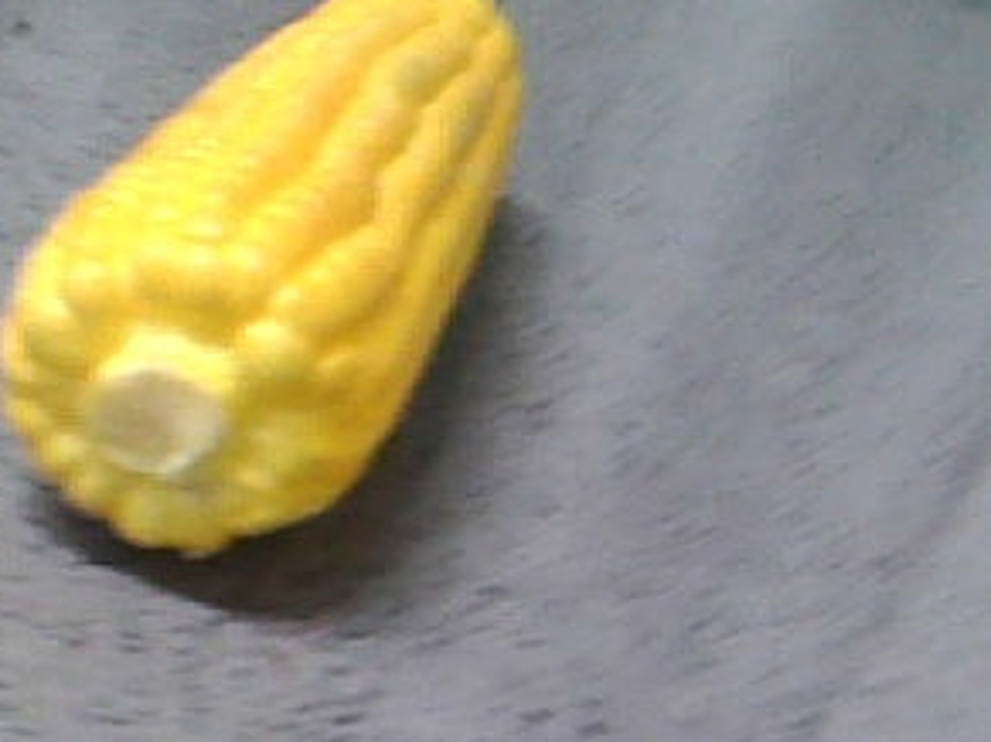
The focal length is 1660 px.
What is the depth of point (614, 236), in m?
0.346
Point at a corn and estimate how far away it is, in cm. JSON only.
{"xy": [229, 311], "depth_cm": 18.9}
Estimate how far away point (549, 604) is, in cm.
23.6
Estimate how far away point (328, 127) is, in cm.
22.0
